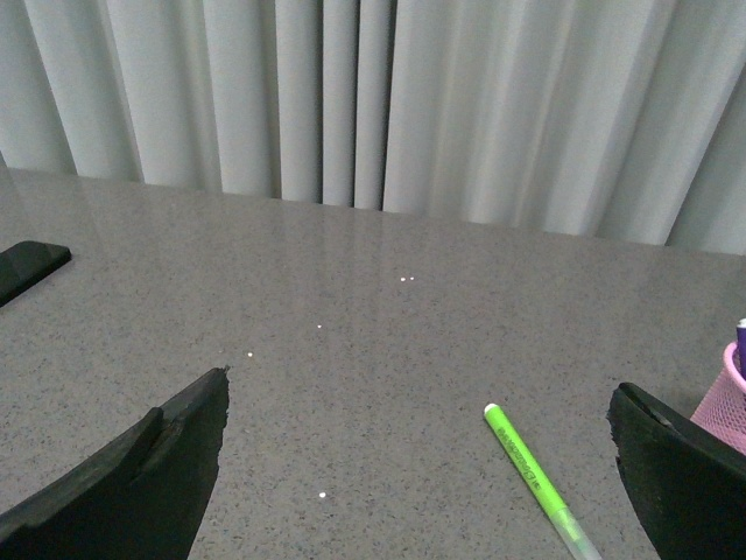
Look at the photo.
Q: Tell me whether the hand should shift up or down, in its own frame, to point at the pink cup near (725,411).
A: Down
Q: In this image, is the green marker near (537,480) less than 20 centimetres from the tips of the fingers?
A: No
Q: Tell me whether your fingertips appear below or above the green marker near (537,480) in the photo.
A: Above
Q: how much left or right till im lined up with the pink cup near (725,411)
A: Right by 24.4 centimetres
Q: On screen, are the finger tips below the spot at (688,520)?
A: No
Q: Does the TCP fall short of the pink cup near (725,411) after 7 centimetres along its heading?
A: Yes
